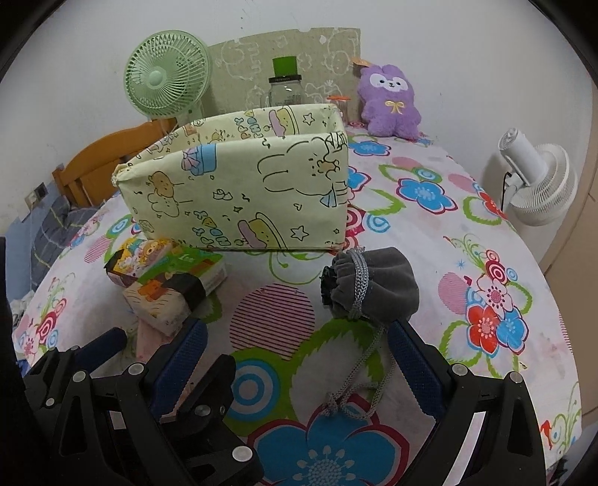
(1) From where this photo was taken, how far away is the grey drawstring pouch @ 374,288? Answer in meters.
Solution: 0.120 m.
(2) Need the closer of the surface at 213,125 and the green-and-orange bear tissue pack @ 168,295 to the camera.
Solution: That would be the green-and-orange bear tissue pack @ 168,295.
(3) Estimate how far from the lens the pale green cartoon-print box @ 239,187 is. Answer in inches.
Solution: Estimated at 5.9 in.
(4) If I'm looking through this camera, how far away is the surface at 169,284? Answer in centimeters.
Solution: Its depth is about 14.3 cm.
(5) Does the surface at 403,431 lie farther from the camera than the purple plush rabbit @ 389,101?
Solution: no
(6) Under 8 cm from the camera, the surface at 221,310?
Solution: no
